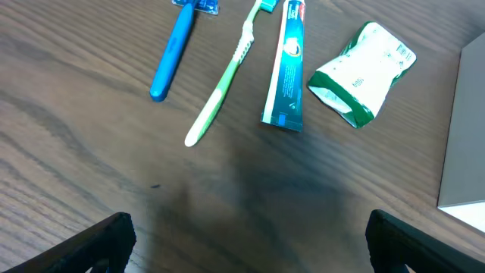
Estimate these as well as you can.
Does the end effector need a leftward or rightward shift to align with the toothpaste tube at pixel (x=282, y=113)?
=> Right
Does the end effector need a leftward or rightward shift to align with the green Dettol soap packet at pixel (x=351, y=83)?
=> Right
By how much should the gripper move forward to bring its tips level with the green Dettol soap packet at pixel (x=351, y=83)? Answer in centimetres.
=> Roughly 11.2 cm
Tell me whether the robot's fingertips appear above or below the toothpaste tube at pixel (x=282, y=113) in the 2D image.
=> Below
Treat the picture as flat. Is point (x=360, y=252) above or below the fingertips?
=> Below
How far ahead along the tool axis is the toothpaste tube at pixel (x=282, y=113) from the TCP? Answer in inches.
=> Roughly 4.3 in
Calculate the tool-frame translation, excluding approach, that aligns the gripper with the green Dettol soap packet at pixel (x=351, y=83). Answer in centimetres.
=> Right: 8.1 cm and up: 2.8 cm
